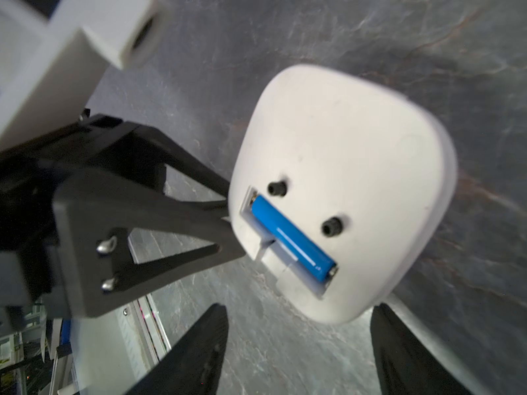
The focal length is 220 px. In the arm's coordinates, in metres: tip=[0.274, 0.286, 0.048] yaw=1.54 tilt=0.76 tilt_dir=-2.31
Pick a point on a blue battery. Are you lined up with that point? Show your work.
Blue battery: pixel (316, 261)
Where the gripper would land, going straight down: (337, 287)
Error right in the image ≈ 0.009 m (measured parallel to the ground, though from here the point appears left of the landing spot)
Error up in the image ≈ 0.024 m
Image right, in the arm's axes = (cos(yaw), sin(yaw)) = (cos(1.54), sin(1.54)) = (0.031, 1.000)
Image up, in the arm's axes = (-sin(yaw), cos(yaw)) = (-1.000, 0.031)
Move = error right × image right + error up × image up = 0.009 × (0.031, 1.000) + 0.024 × (-1.000, 0.031) = (-0.024, 0.010) m
Target = tip + move = (0.274, 0.286) + (-0.024, 0.010) = (0.250, 0.296) m
Distance to move = √((-0.024)² + 0.010²) = 0.026 m
Lined up (within 0.02 m)? 0.026 ≥ 0.02, so no
